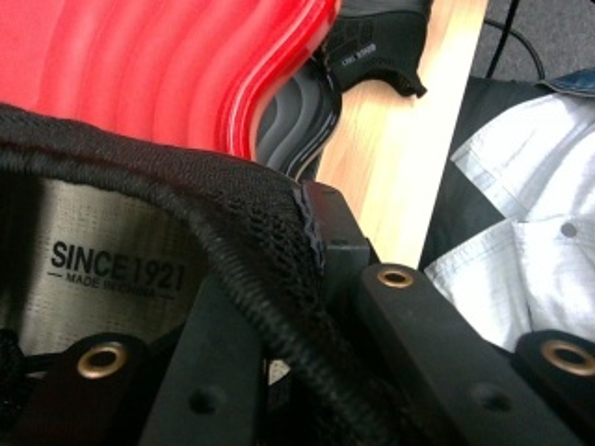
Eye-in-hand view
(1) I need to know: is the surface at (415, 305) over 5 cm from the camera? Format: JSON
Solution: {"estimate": true}
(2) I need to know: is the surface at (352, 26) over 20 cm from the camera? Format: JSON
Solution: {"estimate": true}
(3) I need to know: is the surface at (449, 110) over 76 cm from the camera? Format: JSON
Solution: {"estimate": false}
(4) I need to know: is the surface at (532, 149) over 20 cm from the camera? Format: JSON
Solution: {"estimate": true}
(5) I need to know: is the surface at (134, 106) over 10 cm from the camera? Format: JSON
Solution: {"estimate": true}
